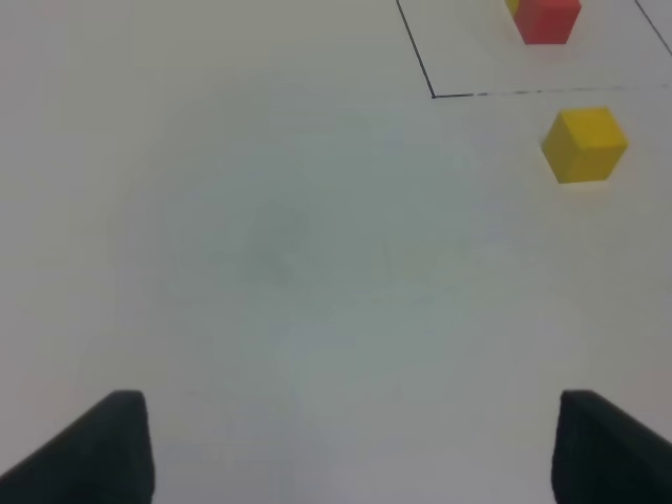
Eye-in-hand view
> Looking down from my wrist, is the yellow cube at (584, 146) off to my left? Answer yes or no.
no
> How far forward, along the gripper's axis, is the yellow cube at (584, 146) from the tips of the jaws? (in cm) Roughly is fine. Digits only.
35
